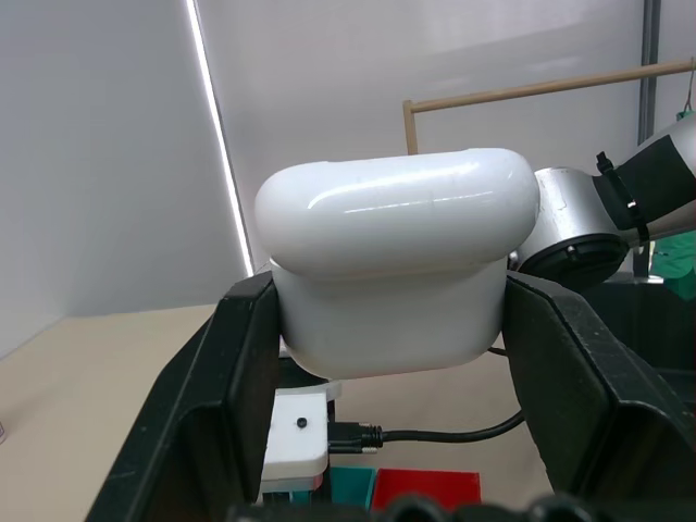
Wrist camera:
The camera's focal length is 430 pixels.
**Question:** Distance to the spot at pixel (x=294, y=467) exceeds distance to the spot at pixel (x=357, y=273) by how much?
**Answer:** ~11.8 cm

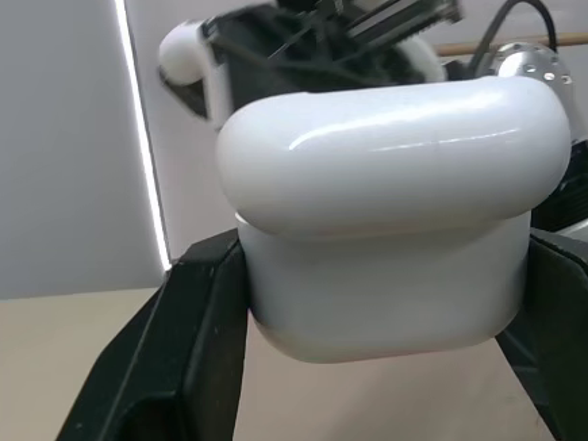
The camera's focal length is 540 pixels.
**Question:** Distance to the spot at pixel (x=457, y=437) exceeds distance to the spot at pixel (x=339, y=307) by how much?
**Answer:** ~26.6 cm

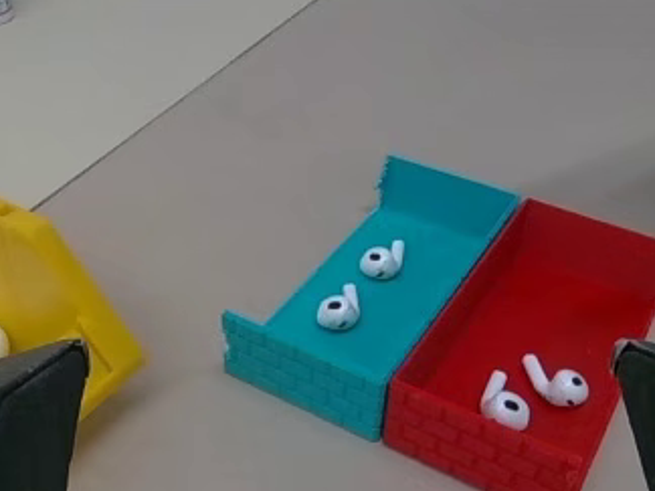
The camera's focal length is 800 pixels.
**Question:** Distance to the spot at pixel (x=526, y=144) exceeds distance to the spot at pixel (x=397, y=168) by how much?
**Answer:** ~6.6 cm

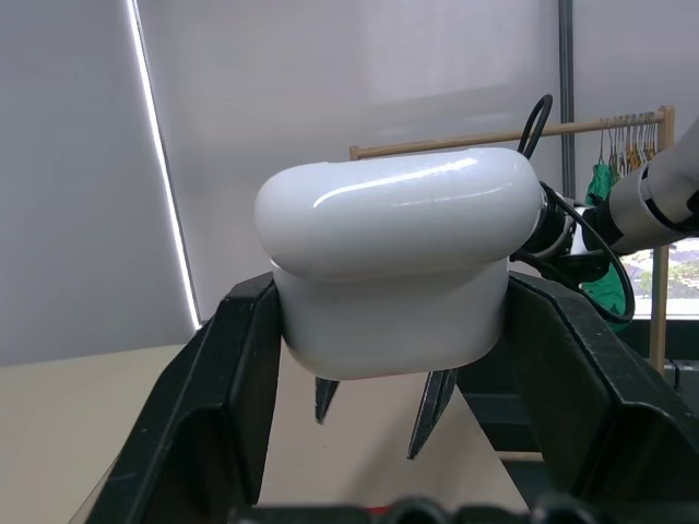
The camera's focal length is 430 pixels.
**Question:** Distance to the spot at pixel (x=609, y=166) exceeds distance to the spot at pixel (x=603, y=485) by how much?
**Answer:** ~98.6 cm

